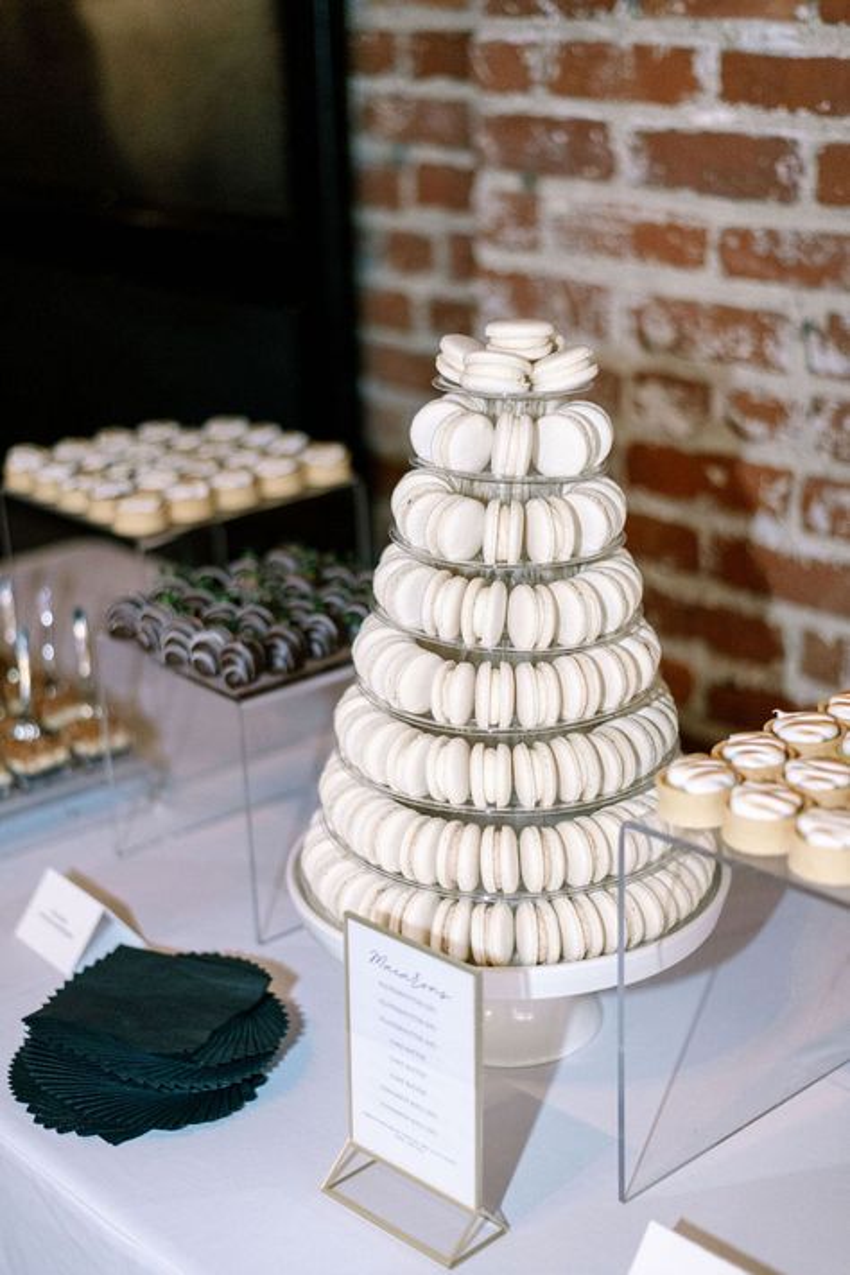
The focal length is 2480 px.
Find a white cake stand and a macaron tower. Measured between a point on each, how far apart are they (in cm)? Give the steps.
White cake stand: pixel (546, 988), depth ≈ 158.6 cm
Macaron tower: pixel (501, 682), depth ≈ 158.9 cm
Difference in the image plane ≈ 19.8 cm
Depth difference = 158.9 - 158.6 = 0.3 cm
Total distance = √(difference in the image plane² + depth difference²) = √(19.8² + 0.3²) = 19.8 cm
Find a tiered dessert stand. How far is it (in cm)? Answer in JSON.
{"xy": [348, 779], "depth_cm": 168.4}
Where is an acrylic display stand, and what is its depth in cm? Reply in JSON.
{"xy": [228, 766], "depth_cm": 218.0}
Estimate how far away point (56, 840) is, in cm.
204.0
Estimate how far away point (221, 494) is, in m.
2.204
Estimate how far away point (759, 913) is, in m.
1.856
